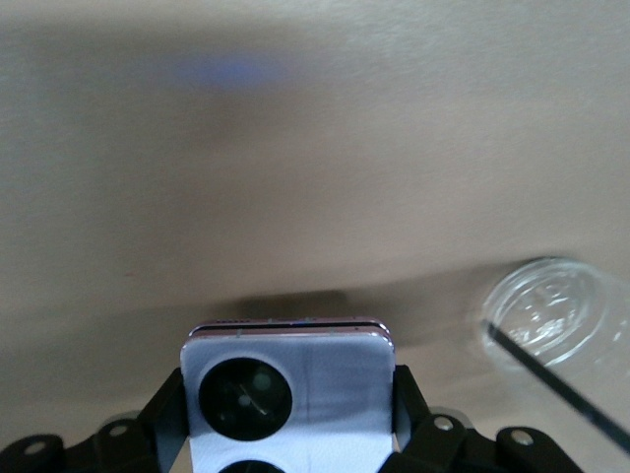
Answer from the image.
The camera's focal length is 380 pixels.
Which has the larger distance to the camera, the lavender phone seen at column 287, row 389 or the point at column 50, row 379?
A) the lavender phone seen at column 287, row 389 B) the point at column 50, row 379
B

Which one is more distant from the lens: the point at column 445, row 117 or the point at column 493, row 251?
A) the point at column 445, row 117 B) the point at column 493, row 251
B

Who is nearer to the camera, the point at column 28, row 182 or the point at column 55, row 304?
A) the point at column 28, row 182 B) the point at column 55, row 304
A

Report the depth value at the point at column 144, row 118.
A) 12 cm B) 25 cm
A

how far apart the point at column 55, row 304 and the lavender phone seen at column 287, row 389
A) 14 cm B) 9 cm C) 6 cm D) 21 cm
B

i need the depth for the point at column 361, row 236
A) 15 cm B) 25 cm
A

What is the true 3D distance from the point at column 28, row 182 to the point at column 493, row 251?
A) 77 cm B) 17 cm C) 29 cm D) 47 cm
B

